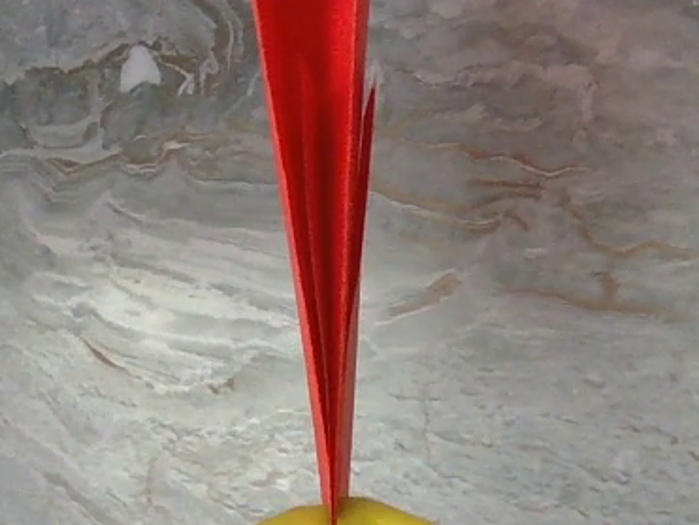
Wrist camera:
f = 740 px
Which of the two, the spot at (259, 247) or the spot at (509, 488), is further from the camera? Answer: Of the spot at (259, 247) and the spot at (509, 488), the one with the larger depth is the spot at (259, 247).
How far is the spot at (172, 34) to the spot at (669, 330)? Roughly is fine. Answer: The real-world distance between the spot at (172, 34) and the spot at (669, 330) is approximately 0.20m.
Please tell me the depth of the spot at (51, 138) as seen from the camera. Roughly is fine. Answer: The distance between the lens and the spot at (51, 138) is 0.31m.
